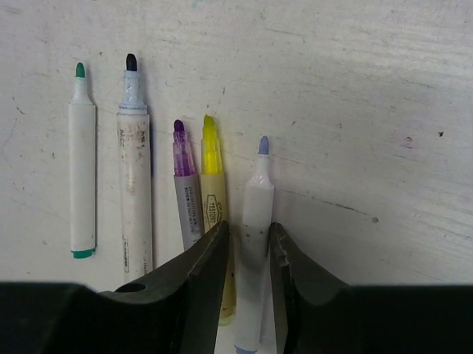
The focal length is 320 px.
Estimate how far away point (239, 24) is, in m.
0.131
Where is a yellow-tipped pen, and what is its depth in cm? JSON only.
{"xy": [212, 178], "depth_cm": 14.4}
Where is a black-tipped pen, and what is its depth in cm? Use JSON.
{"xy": [133, 158], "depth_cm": 15.4}
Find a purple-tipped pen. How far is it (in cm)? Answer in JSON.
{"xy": [185, 190], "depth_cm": 15.2}
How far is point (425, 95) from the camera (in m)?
0.114
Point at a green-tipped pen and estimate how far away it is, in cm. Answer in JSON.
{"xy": [81, 166], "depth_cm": 17.3}
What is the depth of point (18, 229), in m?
0.223
